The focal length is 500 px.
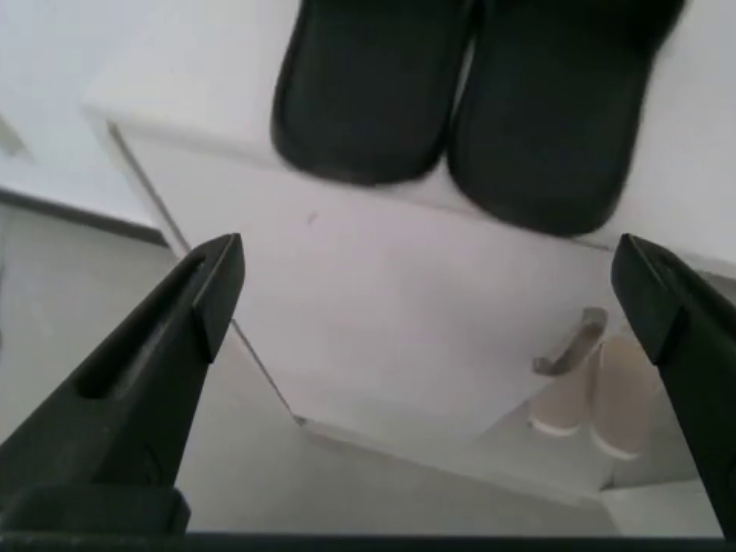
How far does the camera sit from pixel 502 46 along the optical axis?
8.18 inches

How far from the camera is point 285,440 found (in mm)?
881

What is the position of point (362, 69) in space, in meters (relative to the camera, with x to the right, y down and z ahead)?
(-0.002, -0.089, 0.217)

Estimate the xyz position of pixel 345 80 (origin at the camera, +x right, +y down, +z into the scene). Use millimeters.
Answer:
(-9, -84, 217)

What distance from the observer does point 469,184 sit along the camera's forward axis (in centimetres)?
20.5

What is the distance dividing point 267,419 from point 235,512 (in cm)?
15.7

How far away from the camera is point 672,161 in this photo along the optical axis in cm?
22.9

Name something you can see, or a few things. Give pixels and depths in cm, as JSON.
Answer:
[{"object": "black slippers", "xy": [479, 92], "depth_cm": 20.6}]

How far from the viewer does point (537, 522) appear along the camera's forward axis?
0.807m

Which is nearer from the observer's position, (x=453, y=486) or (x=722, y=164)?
(x=722, y=164)

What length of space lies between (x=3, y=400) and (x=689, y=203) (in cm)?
111.6

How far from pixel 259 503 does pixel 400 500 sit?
0.776ft

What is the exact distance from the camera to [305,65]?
0.718ft

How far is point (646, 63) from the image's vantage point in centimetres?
20.2

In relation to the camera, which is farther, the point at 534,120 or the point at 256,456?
the point at 256,456

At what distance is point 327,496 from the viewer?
84.5 cm

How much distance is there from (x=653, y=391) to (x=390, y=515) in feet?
1.570

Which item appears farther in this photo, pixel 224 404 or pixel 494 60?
pixel 224 404
